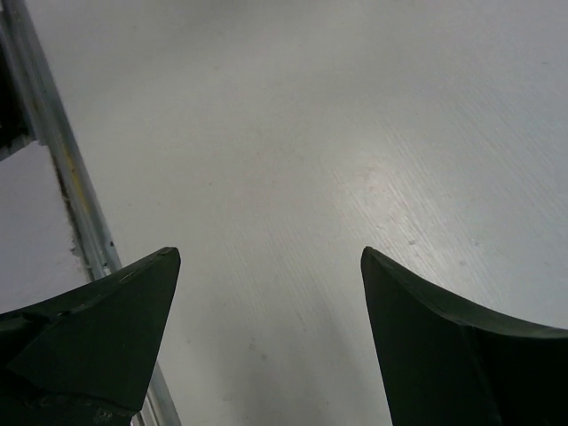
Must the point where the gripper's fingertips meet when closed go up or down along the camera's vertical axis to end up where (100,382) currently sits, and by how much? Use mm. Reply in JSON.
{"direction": "down", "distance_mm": 26}

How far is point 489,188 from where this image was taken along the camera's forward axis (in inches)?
12.60

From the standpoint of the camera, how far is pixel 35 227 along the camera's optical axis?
423 mm

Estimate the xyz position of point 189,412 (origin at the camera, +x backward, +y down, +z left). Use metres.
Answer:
(-0.343, 0.193, 0.094)

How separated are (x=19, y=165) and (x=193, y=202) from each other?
25.8cm

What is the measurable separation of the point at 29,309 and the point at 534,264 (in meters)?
0.35

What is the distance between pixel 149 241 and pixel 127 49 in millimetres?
261

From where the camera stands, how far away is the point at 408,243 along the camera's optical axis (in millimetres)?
327

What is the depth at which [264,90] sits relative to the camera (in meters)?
0.39

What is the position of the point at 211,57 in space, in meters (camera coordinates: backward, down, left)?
(-0.418, -0.195, 0.088)

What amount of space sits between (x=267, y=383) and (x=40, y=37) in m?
0.56

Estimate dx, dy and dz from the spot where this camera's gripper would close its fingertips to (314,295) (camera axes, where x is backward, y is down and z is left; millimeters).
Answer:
(-188, 59, -36)

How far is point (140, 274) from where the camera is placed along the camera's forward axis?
112 millimetres

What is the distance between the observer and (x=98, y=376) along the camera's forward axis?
0.286ft

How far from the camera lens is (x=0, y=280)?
41.9 centimetres

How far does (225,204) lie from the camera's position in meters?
0.38

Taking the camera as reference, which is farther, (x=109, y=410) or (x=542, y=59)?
(x=542, y=59)

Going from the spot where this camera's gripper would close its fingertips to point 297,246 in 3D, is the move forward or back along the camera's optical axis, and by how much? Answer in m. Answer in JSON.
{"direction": "forward", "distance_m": 0.201}

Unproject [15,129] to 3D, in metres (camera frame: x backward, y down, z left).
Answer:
(-0.463, -0.120, 0.362)

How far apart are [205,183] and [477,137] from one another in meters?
0.28

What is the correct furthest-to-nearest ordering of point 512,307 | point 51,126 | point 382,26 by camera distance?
point 51,126 → point 382,26 → point 512,307

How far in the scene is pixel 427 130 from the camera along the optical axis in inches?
13.50

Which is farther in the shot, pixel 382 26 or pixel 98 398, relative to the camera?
pixel 382 26

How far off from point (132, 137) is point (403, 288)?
40.7 centimetres

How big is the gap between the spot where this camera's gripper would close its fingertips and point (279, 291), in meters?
0.20

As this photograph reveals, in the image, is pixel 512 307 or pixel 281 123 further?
pixel 281 123

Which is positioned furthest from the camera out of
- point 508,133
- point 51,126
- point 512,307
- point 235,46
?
point 51,126
